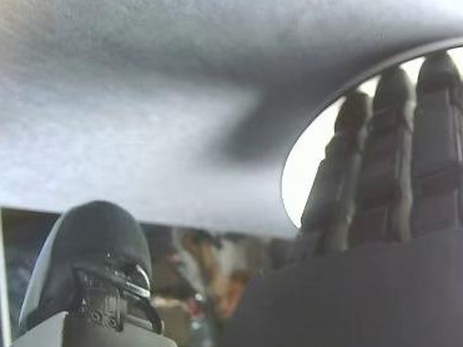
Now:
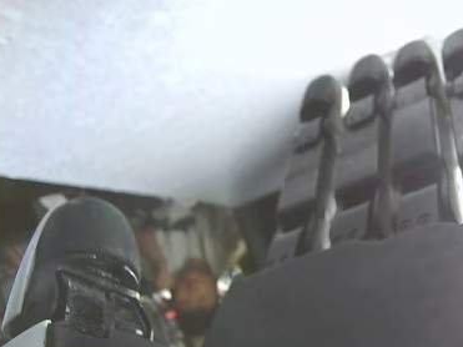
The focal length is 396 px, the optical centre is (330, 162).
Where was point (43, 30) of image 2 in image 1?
[196, 111]
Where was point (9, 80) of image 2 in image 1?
[143, 149]
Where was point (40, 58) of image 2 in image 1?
[182, 133]
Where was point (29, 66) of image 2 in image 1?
[167, 139]
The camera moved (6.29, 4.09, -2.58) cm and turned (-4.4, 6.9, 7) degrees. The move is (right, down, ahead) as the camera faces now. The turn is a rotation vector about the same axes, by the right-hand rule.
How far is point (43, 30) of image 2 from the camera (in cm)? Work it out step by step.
In image 1: (196, 111)
Lens distortion: too large to triangulate
Depth ~ 20.1 cm
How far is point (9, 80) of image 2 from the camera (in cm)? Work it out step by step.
In image 1: (143, 149)
Lens distortion: too large to triangulate
Depth ~ 23.0 cm
